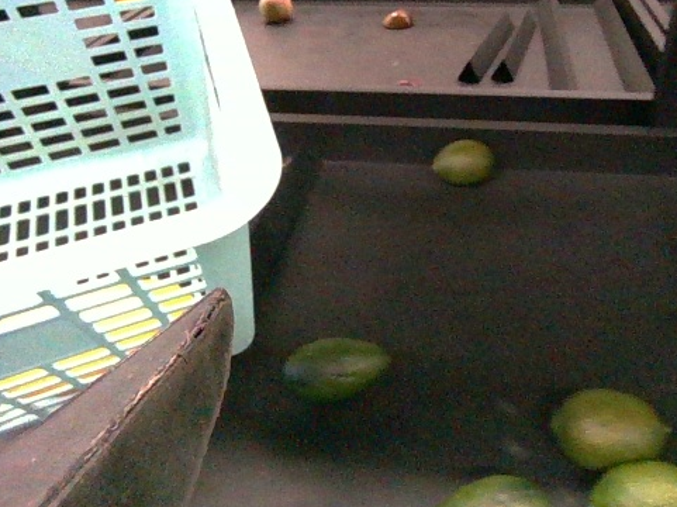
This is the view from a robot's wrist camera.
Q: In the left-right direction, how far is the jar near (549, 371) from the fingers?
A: Not in view
Q: Figure out whether the basket near (93, 123) lies left or right of the hand.
A: Left
